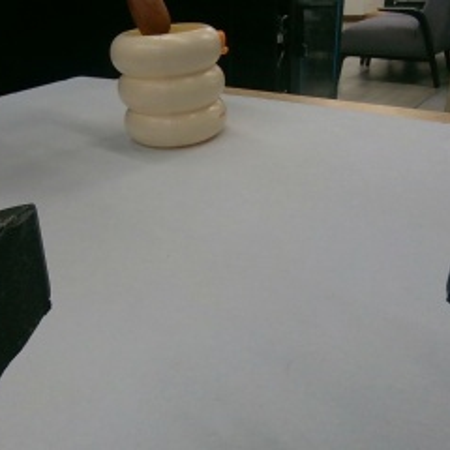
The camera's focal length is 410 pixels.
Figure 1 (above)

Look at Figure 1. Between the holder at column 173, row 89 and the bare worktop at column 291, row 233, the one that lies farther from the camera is the holder.
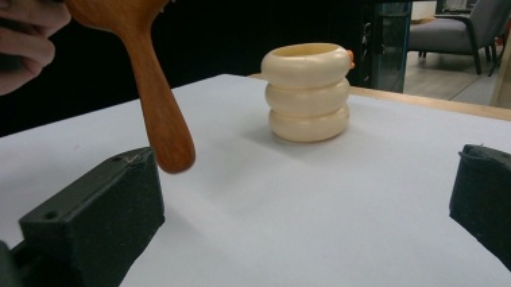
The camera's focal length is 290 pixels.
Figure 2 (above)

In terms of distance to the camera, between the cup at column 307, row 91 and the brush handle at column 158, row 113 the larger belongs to the cup.
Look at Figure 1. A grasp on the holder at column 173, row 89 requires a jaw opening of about 97 millimeters.
